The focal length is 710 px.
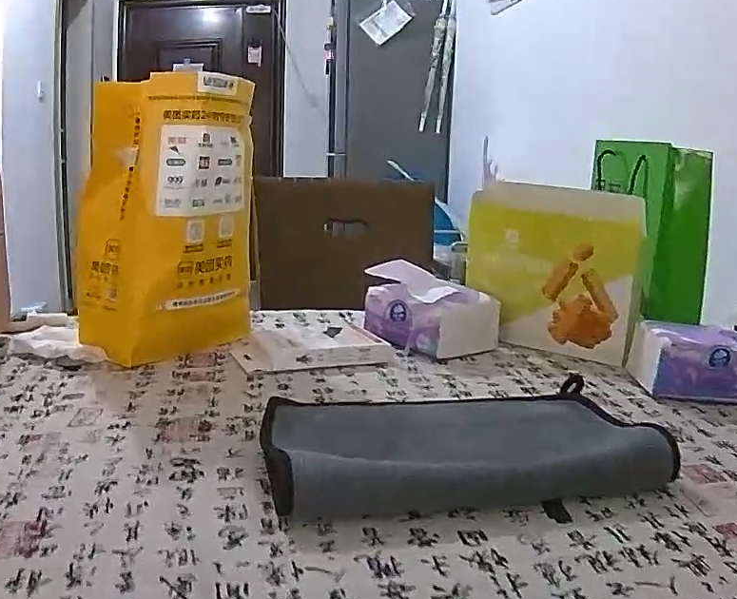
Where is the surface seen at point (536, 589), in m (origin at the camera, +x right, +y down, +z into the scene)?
(0.095, 0.156, 0.360)

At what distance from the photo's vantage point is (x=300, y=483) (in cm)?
41.8

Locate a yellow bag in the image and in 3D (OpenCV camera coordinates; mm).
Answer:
(168,223), at (-203, -82, 711)

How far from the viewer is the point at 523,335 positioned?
2.824ft

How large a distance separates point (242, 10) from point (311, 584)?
512.5cm

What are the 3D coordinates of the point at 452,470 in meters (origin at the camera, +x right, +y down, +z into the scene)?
(0.054, 0.109, 0.447)

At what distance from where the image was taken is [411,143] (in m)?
3.471

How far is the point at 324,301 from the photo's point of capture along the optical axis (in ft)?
5.152

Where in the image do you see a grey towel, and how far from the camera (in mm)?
(467, 454), 496 mm

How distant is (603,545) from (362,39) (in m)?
3.267

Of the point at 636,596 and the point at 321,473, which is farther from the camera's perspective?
the point at 321,473

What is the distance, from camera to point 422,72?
3388mm

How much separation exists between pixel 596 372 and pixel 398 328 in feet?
0.765

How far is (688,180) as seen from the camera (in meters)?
0.833

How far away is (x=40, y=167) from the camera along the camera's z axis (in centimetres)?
328.5

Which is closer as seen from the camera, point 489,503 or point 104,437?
point 489,503

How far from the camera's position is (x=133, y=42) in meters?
4.793

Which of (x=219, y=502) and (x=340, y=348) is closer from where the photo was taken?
(x=219, y=502)

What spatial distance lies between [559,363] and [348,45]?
9.431ft
